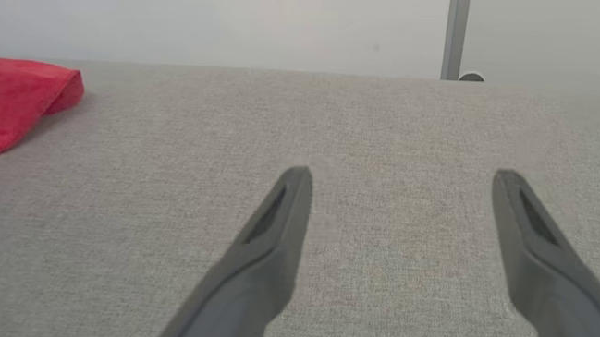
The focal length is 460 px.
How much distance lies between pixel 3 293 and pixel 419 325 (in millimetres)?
192

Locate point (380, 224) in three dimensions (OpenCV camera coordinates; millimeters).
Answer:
(45, 32, 255)

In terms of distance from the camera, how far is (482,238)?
24.2 cm

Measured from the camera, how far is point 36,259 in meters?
0.254

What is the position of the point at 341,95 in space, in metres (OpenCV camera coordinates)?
(0.036, -0.064, 0.392)

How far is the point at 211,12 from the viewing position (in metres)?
0.648

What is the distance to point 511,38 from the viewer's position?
0.649 m

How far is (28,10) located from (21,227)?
1.779 feet

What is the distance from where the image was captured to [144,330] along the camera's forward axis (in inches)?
8.59

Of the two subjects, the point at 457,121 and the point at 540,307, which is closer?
the point at 540,307

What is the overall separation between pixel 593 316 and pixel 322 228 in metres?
0.196

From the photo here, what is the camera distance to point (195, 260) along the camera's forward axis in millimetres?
245

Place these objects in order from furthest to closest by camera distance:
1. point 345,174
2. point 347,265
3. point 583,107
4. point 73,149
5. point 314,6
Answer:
point 314,6 → point 583,107 → point 73,149 → point 345,174 → point 347,265

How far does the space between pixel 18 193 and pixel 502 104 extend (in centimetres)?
35.0

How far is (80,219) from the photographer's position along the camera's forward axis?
274 millimetres

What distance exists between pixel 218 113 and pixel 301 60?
0.330 metres

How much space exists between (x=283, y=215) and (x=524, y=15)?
67.5cm

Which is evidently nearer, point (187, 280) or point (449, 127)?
point (187, 280)

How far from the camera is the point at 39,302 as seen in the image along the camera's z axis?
23.5 centimetres

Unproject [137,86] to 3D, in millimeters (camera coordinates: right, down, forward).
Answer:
(-134, -70, 413)

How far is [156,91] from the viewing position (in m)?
0.401

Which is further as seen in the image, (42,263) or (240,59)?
(240,59)

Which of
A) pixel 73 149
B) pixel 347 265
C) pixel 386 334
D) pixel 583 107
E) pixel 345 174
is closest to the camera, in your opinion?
pixel 386 334
